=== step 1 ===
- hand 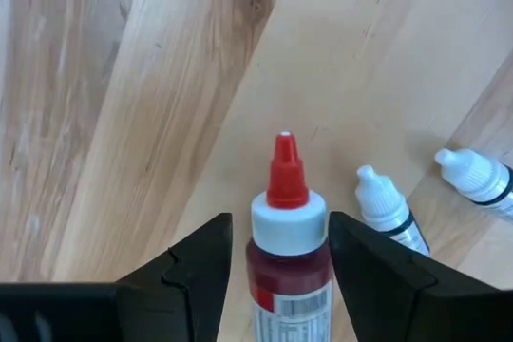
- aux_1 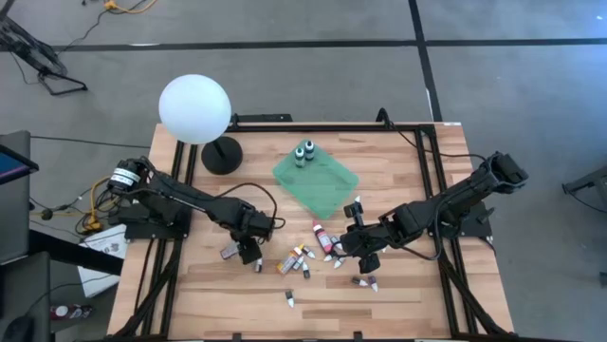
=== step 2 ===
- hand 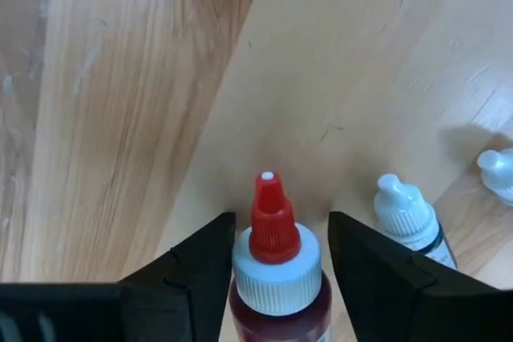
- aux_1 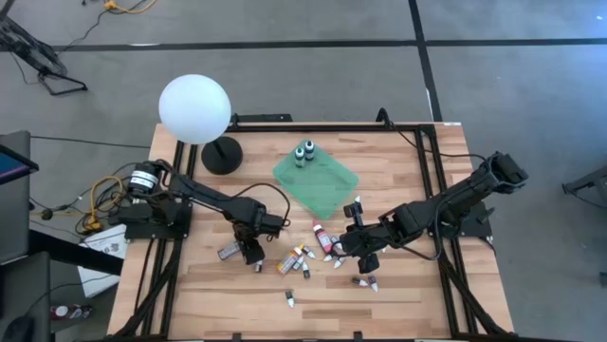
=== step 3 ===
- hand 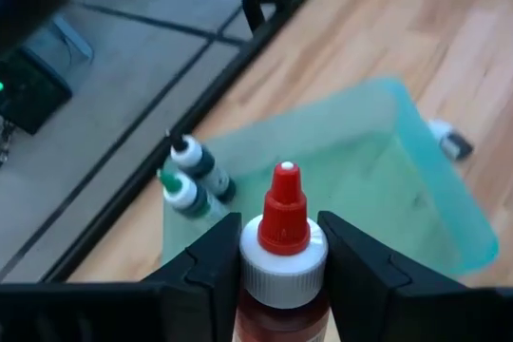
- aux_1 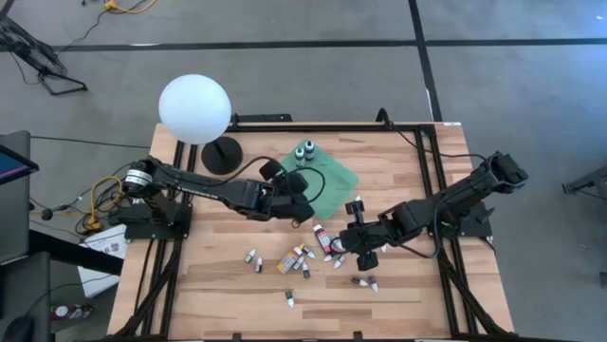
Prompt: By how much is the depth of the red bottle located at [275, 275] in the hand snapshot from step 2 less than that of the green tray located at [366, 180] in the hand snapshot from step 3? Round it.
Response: 23 cm

